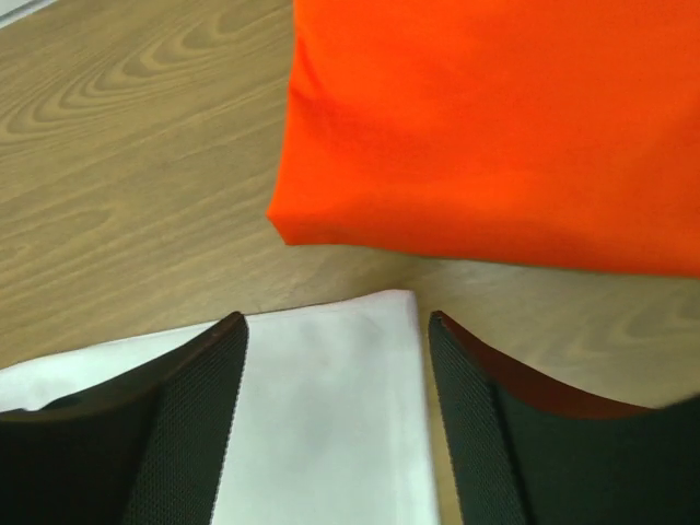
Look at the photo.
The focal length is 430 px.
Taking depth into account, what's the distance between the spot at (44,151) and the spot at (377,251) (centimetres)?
21.8 centimetres

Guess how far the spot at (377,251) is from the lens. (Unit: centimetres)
23.3 centimetres

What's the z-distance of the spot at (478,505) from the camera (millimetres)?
95 millimetres

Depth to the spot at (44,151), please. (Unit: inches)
10.4 inches

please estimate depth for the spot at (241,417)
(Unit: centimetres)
24.4 centimetres

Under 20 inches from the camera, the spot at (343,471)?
yes

